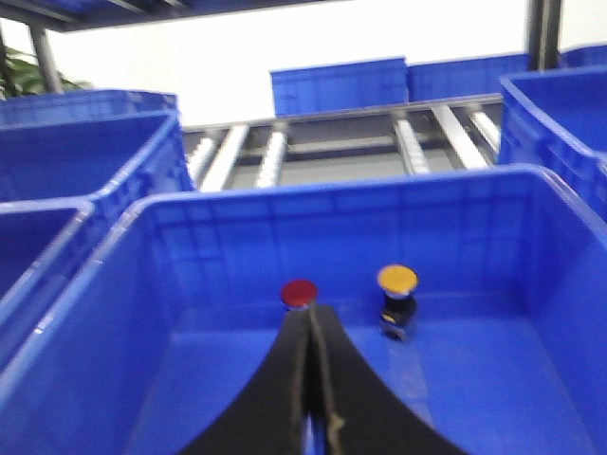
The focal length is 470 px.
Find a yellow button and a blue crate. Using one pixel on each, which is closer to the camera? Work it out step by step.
Yellow button: at (396, 279), depth ~ 47.6 cm
Blue crate: at (325, 89), depth ~ 154.0 cm
Depths: 47.6 < 154.0
Closer to the camera: yellow button
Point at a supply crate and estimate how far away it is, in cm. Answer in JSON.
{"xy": [462, 78], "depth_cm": 184.1}
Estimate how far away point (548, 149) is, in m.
0.577
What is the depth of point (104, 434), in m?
0.396
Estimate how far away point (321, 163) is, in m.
1.135
